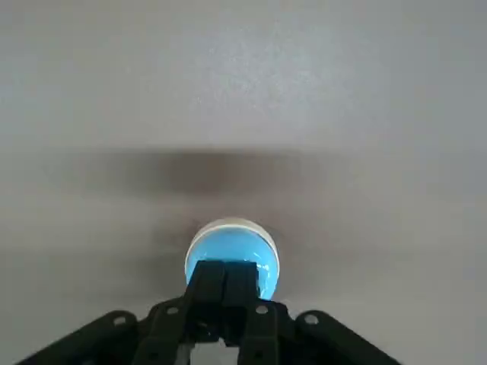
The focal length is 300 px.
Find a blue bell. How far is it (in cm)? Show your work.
Pixel: (232, 249)
Opposite edges: (189, 246), (278, 263)
Size in pixels = √((278 − 189)² + (263 − 246)²) = 91 px
Actual size ≈ 5.7 cm
Distance from the camera = focal length × actual size / size in pixels = 300 × 5.7 / 91 = 18.8 cm
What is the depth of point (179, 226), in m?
0.20
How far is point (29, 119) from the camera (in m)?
0.18
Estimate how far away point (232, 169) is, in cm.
19.0
